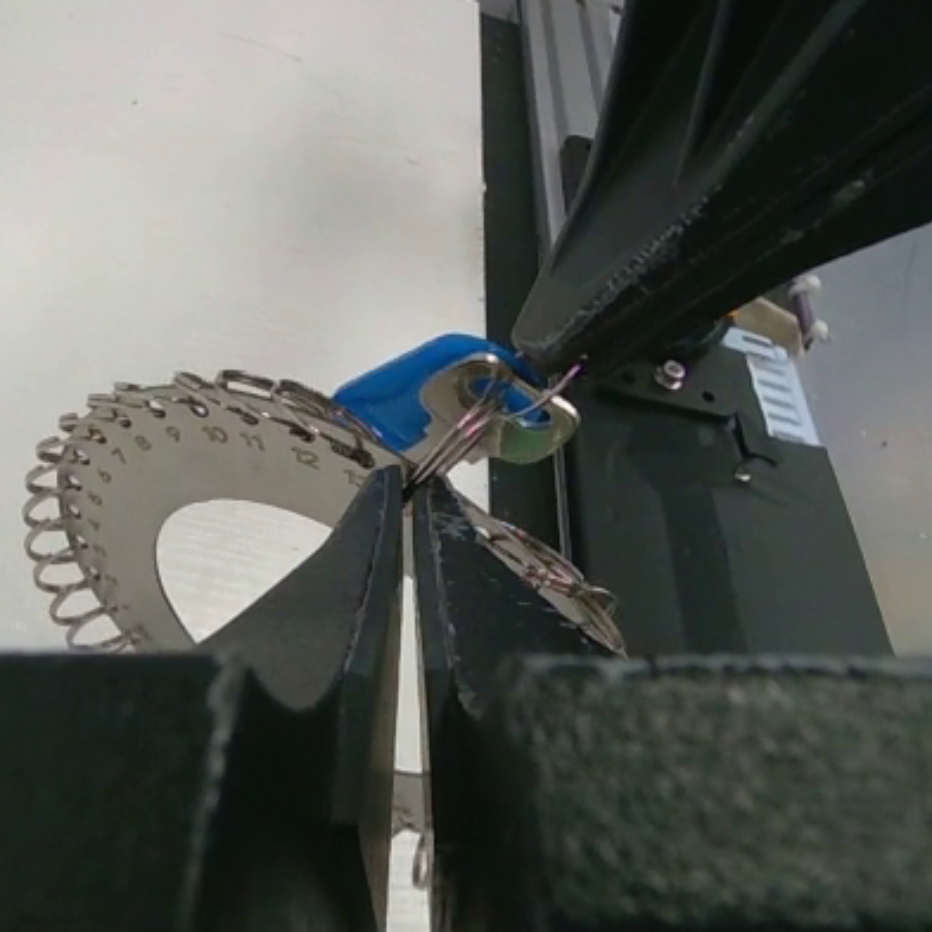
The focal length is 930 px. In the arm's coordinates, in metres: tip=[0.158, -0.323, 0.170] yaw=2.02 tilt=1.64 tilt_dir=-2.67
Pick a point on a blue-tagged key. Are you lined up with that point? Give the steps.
Blue-tagged key: pixel (413, 399)
Where the gripper would land, going straight down: (244, 817)
Gap right in the picture ≈ -0.001 m
Gap up in the picture ≈ 0.015 m
Picture right, in the arm's axes = (cos(yaw), sin(yaw)) = (cos(2.02), sin(2.02)) = (-0.434, 0.901)
Picture up, in the arm's axes = (-sin(yaw), cos(yaw)) = (-0.901, -0.434)
Move = gap right × picture right + gap up × picture up = -0.001 × (-0.434, 0.901) + 0.015 × (-0.901, -0.434) = (-0.013, -0.007) m
New position = tip + move = (0.158, -0.323) + (-0.013, -0.007) = (0.145, -0.330) m
Distance to move = √((-0.013)² + (-0.007)²) = 0.015 m
Lined up (within 0.02 m)? 0.015 < 0.02, so yes
